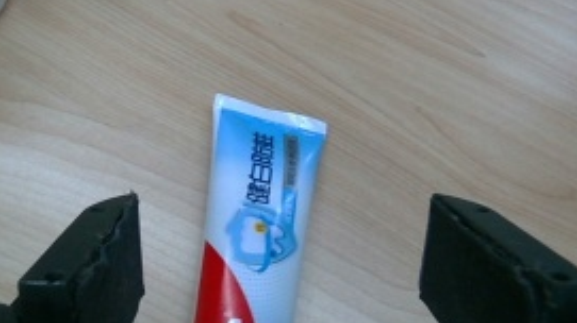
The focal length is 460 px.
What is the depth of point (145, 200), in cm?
21.5
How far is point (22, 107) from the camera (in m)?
0.22
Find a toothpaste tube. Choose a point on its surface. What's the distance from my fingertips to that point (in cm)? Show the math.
Where the fingertips would meet: at (280, 222), depth ≈ 11.2 cm
Toothpaste tube: at (269, 141), depth ≈ 21.8 cm
Forward = object depth − fingertip depth = 21.8 − 11.2 = 10.6 cm
Right of the fingertips ≈ 0.3 cm
Down from the fingertips ≈ -3.2 cm
Straight-line distance = √(forward² + right² + down²) = √(10.6² + 0.3² + (-3.2)²) = 11.1 cm
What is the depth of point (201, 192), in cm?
22.0
